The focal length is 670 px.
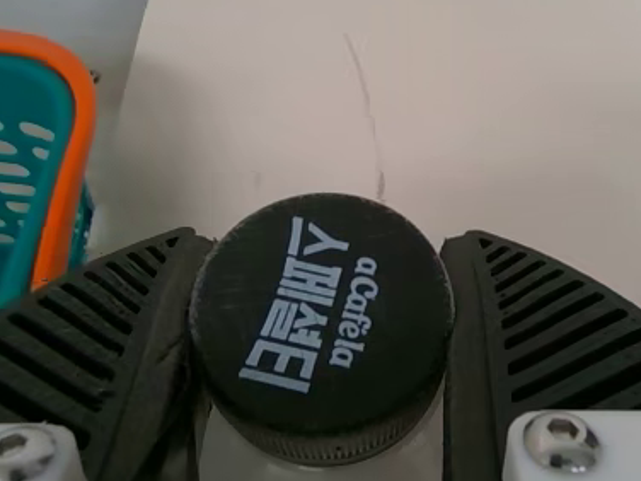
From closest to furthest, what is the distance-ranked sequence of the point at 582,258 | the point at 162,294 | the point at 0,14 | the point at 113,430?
the point at 113,430
the point at 162,294
the point at 582,258
the point at 0,14

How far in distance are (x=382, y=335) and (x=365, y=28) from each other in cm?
28.6

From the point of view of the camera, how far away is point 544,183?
12.29 inches

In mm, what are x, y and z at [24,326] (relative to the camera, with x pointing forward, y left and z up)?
(97, 41, -12)

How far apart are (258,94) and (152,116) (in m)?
0.05

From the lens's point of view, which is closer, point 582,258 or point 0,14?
point 582,258

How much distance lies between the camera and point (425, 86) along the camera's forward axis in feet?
1.10

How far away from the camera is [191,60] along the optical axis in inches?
13.38

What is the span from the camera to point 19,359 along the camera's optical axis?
0.298ft

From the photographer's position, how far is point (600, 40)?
0.35m

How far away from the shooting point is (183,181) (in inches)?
12.24

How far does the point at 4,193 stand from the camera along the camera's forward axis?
1.231ft

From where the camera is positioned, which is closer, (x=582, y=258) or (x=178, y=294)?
(x=178, y=294)

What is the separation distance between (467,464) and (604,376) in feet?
0.07

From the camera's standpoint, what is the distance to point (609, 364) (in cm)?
8.3

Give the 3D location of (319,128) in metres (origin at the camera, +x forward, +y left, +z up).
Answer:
(0.324, 0.000, 0.055)

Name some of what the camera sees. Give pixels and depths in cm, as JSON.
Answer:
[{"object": "cap", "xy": [324, 318], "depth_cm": 9.7}]

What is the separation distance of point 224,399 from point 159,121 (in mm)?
253
